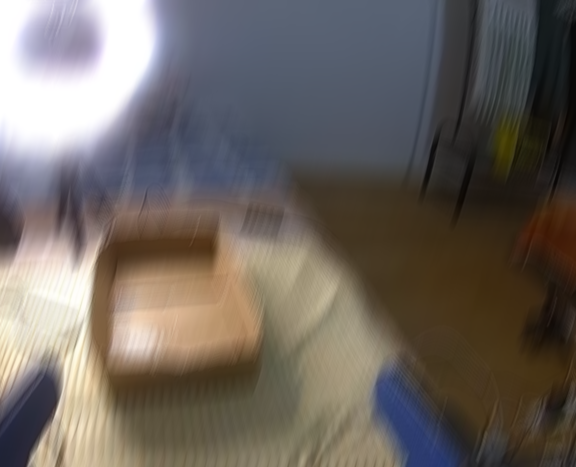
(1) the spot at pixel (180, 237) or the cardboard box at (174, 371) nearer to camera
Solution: The cardboard box at (174, 371).
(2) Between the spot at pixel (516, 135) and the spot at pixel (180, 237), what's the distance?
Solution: 205.6 centimeters.
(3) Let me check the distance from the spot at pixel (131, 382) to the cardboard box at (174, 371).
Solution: 4.4 centimeters.
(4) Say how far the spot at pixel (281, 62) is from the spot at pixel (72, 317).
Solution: 171.0 centimeters.
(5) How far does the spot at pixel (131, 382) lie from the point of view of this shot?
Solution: 31.8 centimeters.
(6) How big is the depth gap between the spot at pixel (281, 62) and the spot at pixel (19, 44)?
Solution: 138.2 centimeters.
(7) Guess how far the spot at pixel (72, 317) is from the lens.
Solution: 41.8 centimeters.
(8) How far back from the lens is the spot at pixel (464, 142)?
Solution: 174.2 centimeters.
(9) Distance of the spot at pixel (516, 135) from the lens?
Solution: 184.1 centimeters.
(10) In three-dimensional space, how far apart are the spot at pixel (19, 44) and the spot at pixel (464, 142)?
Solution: 186.3 centimeters.
